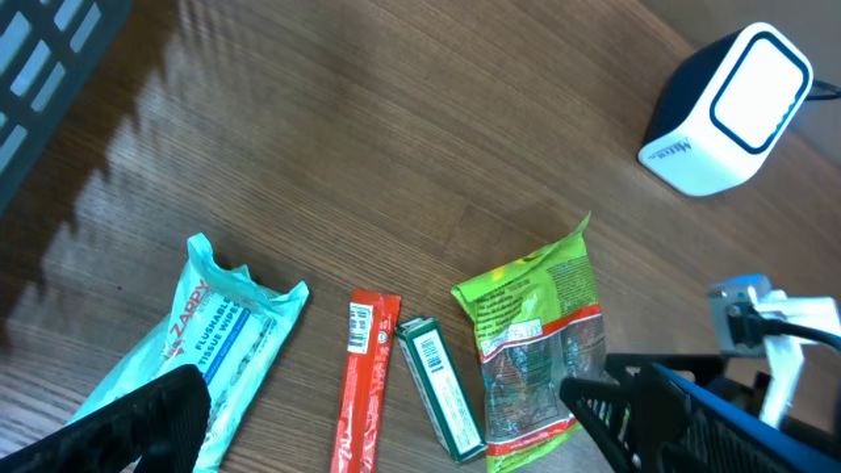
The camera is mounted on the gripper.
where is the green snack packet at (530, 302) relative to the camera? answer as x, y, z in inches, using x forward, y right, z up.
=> 12.0, 3.0, -1.8
